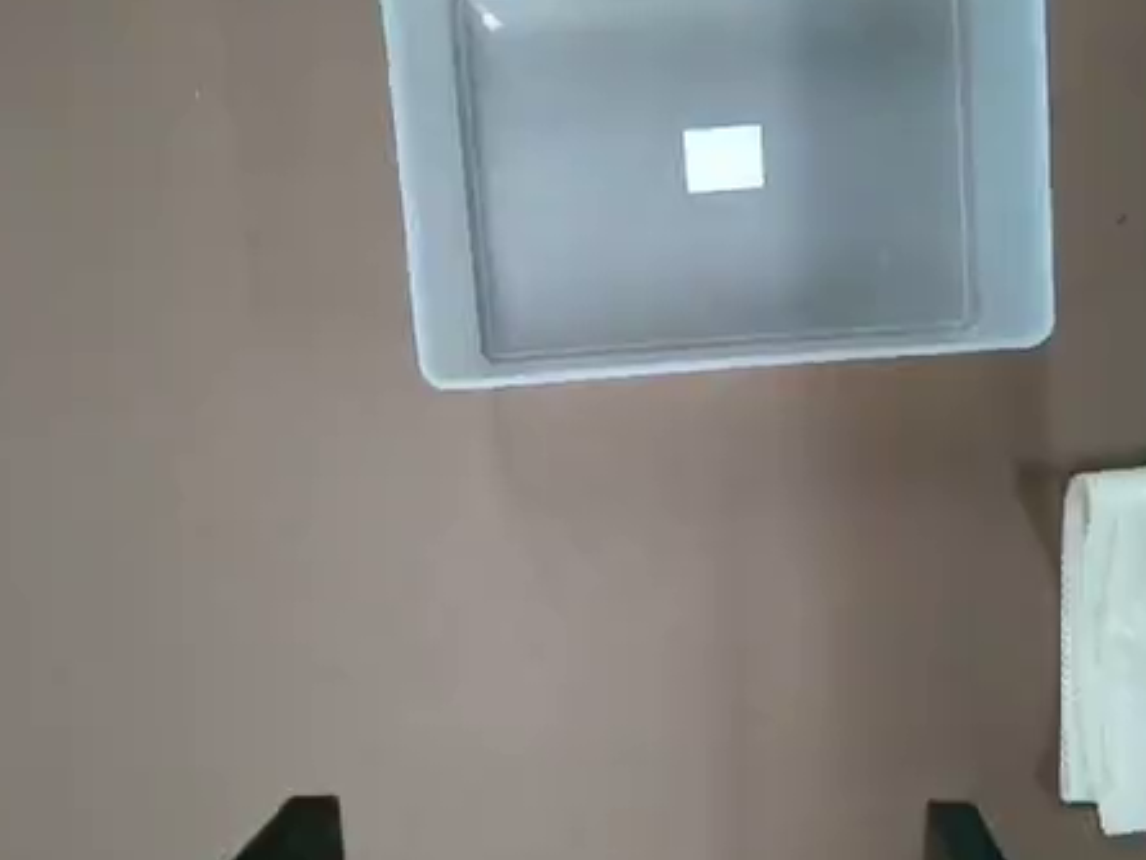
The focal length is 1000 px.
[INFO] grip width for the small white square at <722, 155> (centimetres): 4.6
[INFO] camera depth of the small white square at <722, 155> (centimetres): 59.1
